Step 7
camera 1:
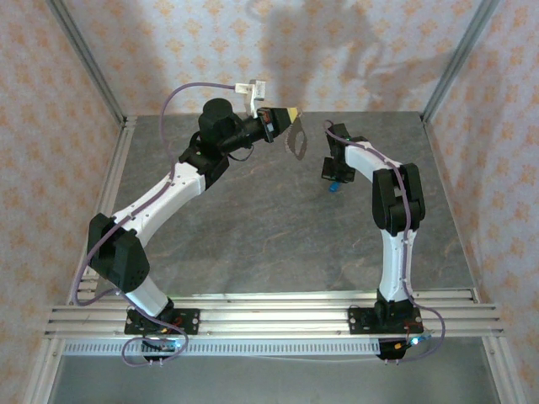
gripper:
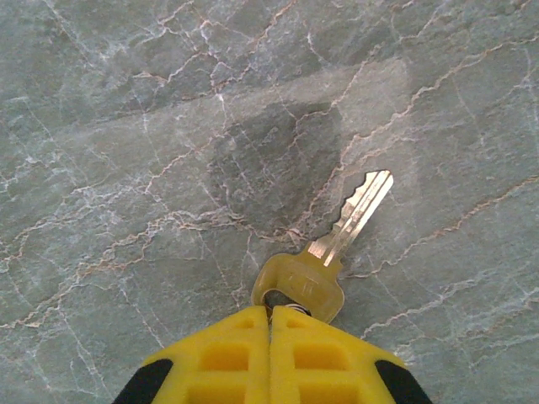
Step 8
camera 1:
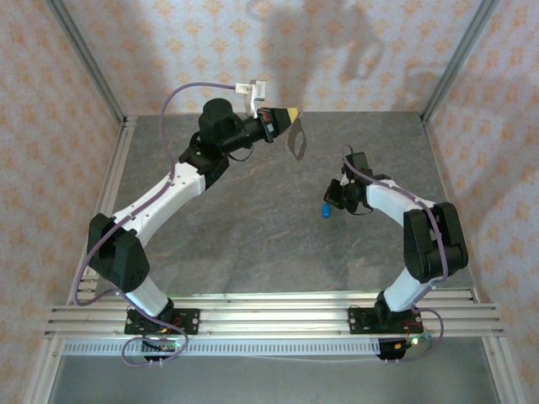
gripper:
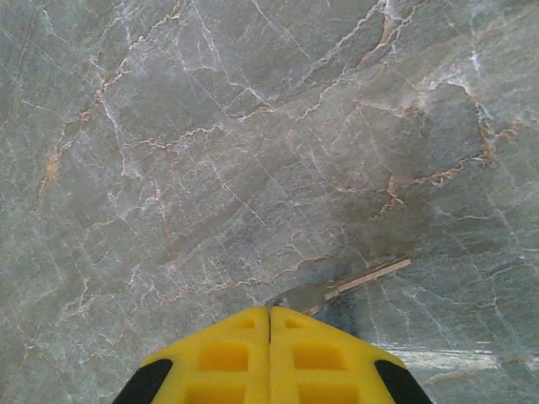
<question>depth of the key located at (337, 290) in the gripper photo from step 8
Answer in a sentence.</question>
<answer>I'd estimate 12.5 centimeters.</answer>
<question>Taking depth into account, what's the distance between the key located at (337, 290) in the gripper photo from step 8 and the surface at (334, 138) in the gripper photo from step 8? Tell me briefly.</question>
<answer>Roughly 5.7 centimeters in a straight line.</answer>
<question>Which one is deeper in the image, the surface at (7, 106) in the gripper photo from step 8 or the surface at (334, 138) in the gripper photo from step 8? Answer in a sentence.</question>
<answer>That's the surface at (7, 106) in the gripper photo from step 8.</answer>
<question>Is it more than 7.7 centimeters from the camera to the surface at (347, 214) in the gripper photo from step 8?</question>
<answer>yes</answer>
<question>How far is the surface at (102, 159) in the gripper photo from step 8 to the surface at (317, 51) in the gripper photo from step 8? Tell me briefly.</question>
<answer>roughly 12.5 centimeters</answer>
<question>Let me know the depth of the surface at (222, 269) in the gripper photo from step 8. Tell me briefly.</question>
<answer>Approximately 15.0 centimeters.</answer>
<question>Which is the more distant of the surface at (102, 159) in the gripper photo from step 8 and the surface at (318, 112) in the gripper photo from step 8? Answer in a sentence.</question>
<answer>The surface at (102, 159) in the gripper photo from step 8 is the farther one.</answer>
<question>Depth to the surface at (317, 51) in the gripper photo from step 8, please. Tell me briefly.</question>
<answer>Somewhere near 11.5 centimeters.</answer>
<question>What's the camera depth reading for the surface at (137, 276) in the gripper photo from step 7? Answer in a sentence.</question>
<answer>It's about 9.7 centimeters away.</answer>
